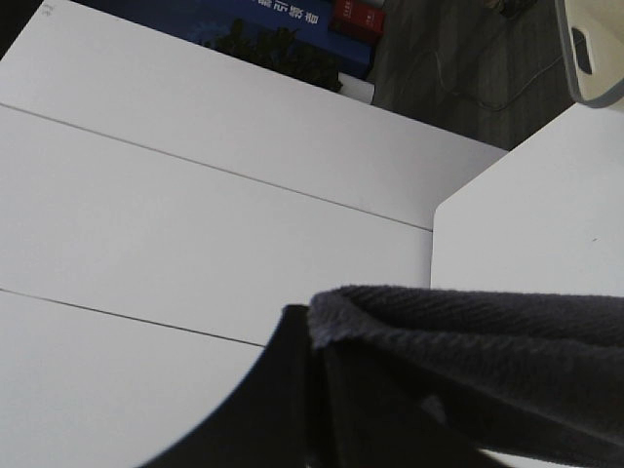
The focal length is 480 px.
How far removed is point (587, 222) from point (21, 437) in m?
1.07

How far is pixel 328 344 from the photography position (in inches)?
3.77

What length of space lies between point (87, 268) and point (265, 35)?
4.55 metres

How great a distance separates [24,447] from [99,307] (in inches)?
11.10

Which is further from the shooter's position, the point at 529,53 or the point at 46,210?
the point at 529,53

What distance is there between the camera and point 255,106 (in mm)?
1407

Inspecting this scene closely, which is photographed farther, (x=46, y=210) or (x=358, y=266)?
(x=358, y=266)

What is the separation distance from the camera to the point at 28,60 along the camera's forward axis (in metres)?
1.25

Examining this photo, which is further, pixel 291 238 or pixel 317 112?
pixel 317 112

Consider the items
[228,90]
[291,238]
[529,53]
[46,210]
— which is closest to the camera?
[46,210]

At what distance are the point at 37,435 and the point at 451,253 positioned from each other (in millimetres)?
948

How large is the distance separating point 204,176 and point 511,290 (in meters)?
0.78

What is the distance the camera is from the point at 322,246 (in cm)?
126.2

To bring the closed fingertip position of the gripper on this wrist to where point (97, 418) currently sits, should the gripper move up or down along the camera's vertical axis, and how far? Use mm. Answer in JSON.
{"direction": "down", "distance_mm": 372}

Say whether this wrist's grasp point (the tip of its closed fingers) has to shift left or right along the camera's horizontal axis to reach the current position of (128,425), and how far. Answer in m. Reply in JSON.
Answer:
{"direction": "left", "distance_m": 0.360}

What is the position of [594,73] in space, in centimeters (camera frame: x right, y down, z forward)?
(37.5, -18.4, 64.1)

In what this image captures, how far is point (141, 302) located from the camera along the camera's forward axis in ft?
3.50

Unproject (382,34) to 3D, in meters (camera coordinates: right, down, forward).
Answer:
(0.848, -2.083, 5.656)

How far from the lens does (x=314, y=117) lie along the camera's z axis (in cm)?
146.0

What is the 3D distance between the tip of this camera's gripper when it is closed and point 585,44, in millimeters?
724

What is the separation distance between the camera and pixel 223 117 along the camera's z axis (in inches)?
53.31

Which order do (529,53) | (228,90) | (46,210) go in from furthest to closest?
(529,53), (228,90), (46,210)

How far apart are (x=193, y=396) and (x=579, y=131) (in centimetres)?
90.7

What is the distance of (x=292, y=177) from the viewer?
1332mm

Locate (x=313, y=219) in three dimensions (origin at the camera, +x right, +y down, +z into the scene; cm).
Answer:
(0.9, 1.9, 129.2)

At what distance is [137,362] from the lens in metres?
1.01

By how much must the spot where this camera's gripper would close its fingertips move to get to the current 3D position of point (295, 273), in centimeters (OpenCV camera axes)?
(-3.6, 12.1, 108.7)
